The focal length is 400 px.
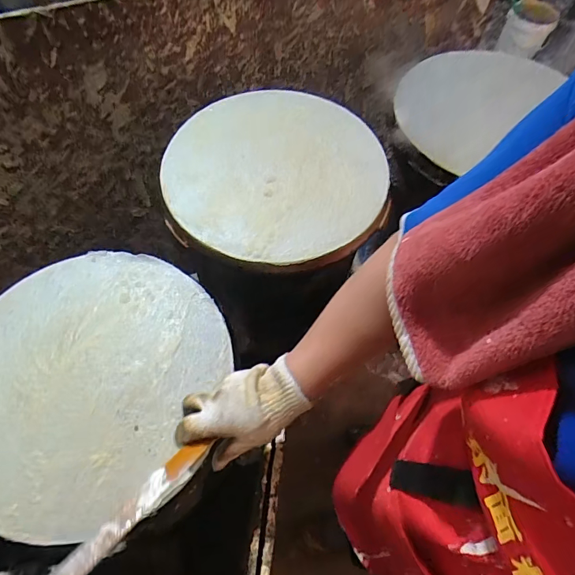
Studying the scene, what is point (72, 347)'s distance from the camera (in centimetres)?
53.5

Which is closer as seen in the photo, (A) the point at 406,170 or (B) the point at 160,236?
(A) the point at 406,170

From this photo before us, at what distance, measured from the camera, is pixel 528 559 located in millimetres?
263

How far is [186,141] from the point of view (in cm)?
74.1

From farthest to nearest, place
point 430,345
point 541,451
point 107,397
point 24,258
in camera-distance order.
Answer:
1. point 24,258
2. point 107,397
3. point 430,345
4. point 541,451

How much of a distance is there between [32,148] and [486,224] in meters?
0.948

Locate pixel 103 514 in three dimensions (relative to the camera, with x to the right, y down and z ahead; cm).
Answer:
(-21.2, 26.2, 44.5)

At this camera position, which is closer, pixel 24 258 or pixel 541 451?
pixel 541 451

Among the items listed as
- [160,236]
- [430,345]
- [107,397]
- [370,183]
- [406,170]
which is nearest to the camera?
[430,345]

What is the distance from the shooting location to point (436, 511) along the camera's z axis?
411 millimetres

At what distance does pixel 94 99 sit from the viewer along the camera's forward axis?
82.3cm

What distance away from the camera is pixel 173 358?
1.775ft

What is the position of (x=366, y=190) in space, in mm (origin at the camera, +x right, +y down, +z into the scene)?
(132, -162, 693)

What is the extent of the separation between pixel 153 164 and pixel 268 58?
38.3cm

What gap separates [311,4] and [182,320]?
0.768 meters

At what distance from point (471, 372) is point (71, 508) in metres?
0.458

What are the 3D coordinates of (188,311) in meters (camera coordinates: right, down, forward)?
(-0.146, 0.036, 0.582)

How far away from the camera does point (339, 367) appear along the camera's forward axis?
0.439 metres

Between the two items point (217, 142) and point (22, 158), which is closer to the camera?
point (217, 142)

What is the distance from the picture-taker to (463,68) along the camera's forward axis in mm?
837

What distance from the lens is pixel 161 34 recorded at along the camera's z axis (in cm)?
78.4

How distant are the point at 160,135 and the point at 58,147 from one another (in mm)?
230

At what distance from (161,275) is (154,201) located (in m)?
0.615
